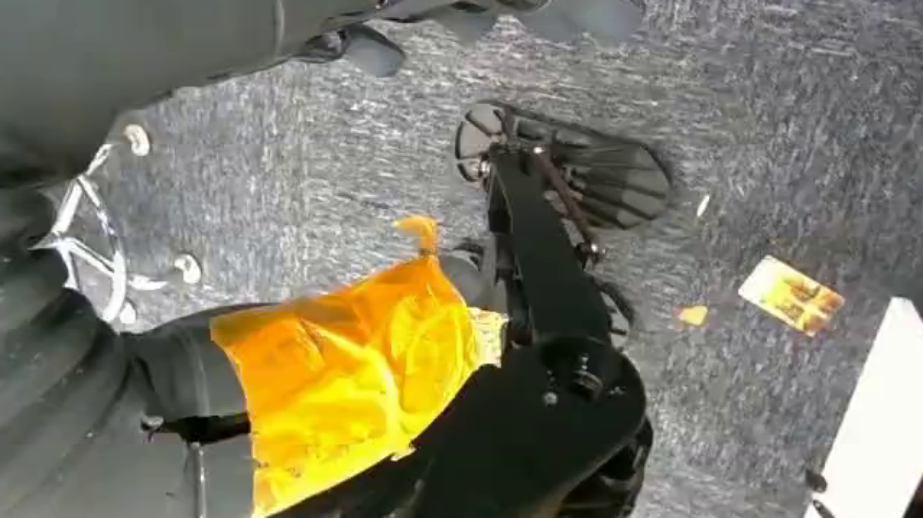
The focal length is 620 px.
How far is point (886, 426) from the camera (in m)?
0.563
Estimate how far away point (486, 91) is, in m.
0.684
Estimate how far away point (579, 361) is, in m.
0.330
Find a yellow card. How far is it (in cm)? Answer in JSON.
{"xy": [790, 296], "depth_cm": 63.0}
